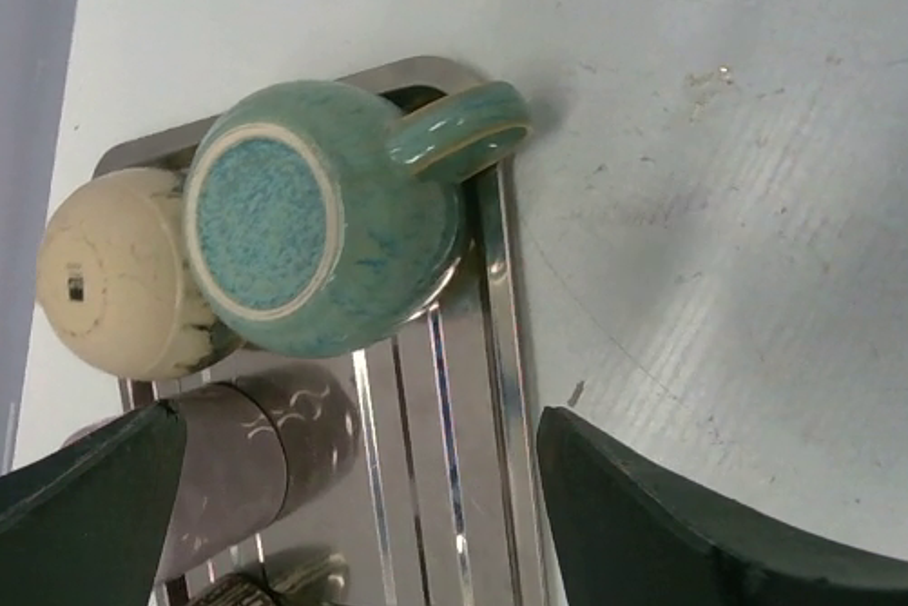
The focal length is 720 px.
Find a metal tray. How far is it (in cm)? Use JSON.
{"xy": [511, 494], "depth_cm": 31.0}
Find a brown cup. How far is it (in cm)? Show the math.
Location: (258, 439)
Opposite edges: (220, 550), (231, 387)
Apparent span = sqrt((231 - 220)^2 + (550 - 387)^2) = 163 px
Real span: about 8.4 cm
Distance = focal length * real span / apparent span = 720 * 8.4 / 163 = 37.1 cm
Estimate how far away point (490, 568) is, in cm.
32.4
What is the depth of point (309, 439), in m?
0.37
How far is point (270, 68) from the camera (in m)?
0.34
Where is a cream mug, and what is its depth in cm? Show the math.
Location: (122, 276)
Opposite edges: (92, 181), (149, 380)
Apparent span = sqrt((149 - 92)^2 + (380 - 181)^2) = 207 px
Real span: about 9.1 cm
Distance = focal length * real span / apparent span = 720 * 9.1 / 207 = 31.7 cm
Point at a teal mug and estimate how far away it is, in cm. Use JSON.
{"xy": [321, 222], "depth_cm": 24.0}
